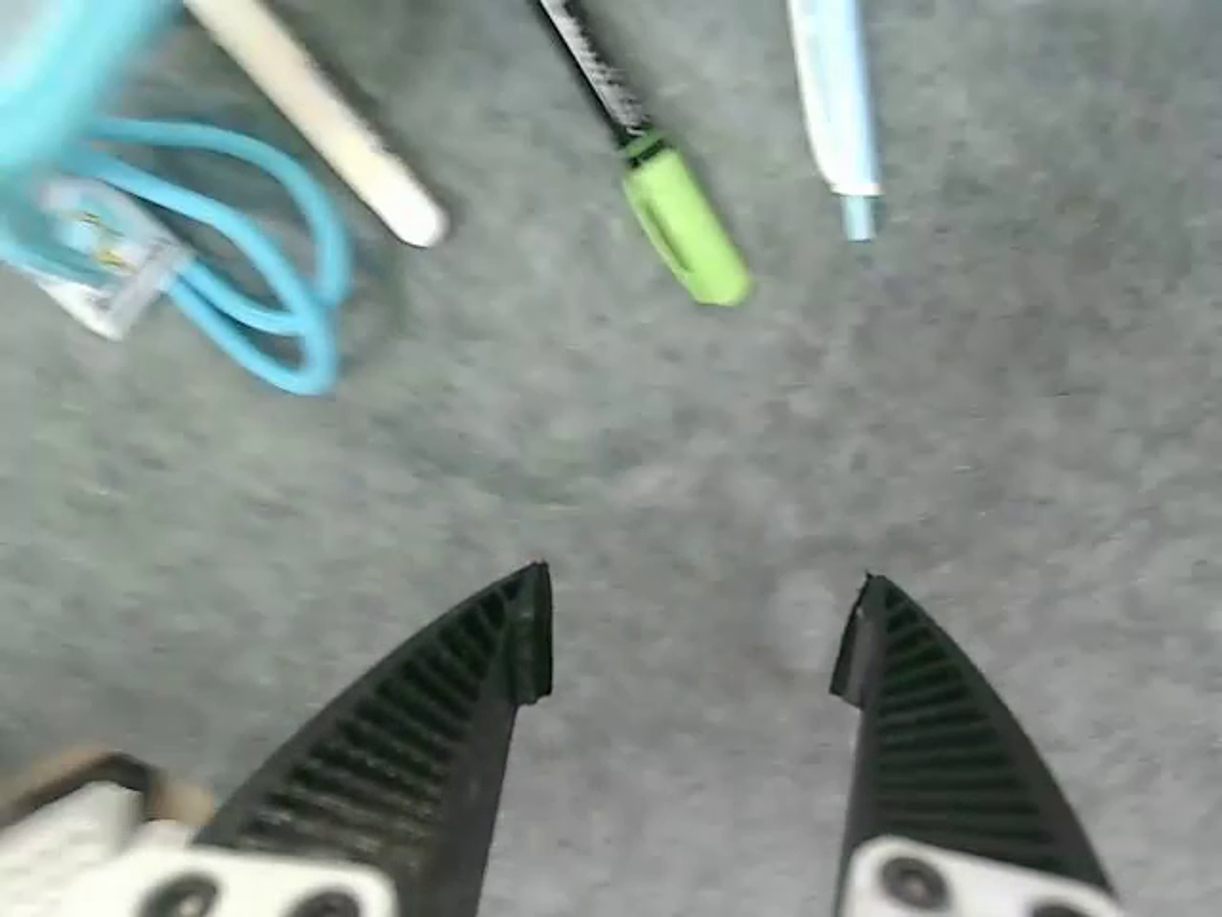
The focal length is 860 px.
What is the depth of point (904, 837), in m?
0.081
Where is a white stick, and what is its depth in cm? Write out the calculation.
Position in the image: (273, 77)
Edge pixels: (301, 130), (339, 95)
Size in the image = sqrt((339 - 301)^2 + (130 - 95)^2) = 52 px
Actual size ≈ 1.2 cm
Depth = focal length * actual size / size in the image = 860 * 1.2 / 52 = 19.8 cm
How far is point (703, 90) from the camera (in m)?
0.216
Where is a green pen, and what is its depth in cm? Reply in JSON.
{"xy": [680, 224], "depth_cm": 21.6}
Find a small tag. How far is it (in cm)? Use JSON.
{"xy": [104, 224], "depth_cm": 21.3}
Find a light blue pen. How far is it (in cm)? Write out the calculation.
Position in the image: (829, 42)
Edge pixels: (807, 123), (871, 114)
Size in the image = sqrt((871 - 807)^2 + (123 - 114)^2) = 65 px
Actual size ≈ 1.6 cm
Depth = focal length * actual size / size in the image = 860 * 1.6 / 65 = 21.2 cm
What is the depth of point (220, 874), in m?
0.072
